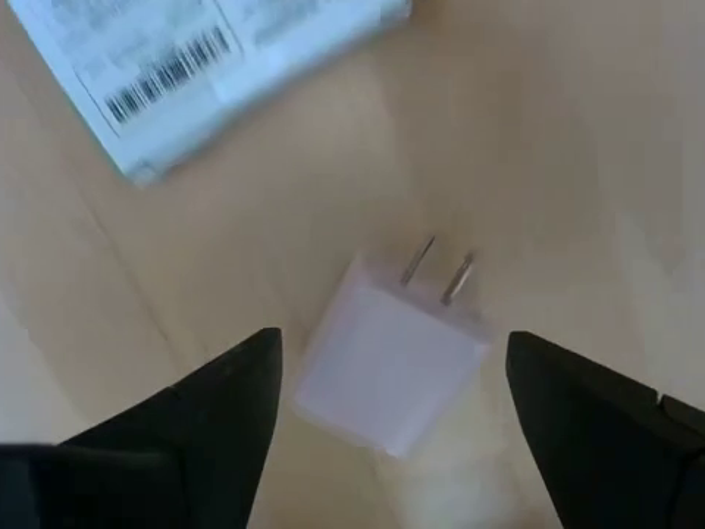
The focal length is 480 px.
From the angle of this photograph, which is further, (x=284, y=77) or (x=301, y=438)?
(x=301, y=438)

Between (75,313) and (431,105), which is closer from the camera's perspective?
(431,105)

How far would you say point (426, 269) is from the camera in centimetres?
13.7

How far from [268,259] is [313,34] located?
0.06 metres

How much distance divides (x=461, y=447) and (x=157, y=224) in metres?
0.12

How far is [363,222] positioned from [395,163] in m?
0.02

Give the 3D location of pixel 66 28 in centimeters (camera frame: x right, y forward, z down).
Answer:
(-6.8, 11.0, -5.6)

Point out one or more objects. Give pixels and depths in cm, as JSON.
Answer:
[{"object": "flat white box", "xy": [209, 60], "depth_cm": 11.0}, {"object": "small white plug adapter", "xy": [391, 353], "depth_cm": 11.7}]

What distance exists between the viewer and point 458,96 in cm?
12.3

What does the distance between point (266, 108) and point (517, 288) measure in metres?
0.09

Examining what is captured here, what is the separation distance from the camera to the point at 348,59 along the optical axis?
0.12 meters

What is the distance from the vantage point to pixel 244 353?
89 mm

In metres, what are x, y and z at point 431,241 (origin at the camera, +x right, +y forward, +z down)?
(0.022, 0.134, -0.006)

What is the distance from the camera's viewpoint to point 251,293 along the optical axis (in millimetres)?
142

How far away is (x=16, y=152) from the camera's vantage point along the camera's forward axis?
0.14 m

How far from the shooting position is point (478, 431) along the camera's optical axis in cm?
15.0

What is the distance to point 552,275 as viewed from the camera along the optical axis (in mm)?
135

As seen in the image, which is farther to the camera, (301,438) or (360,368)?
(301,438)
